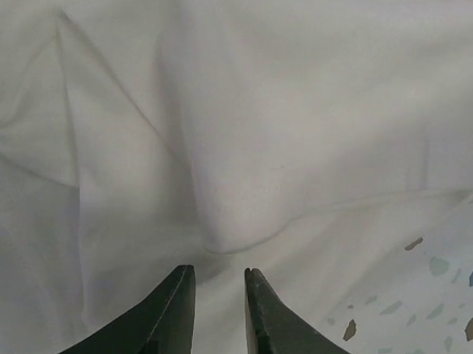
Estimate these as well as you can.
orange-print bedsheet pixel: not in frame
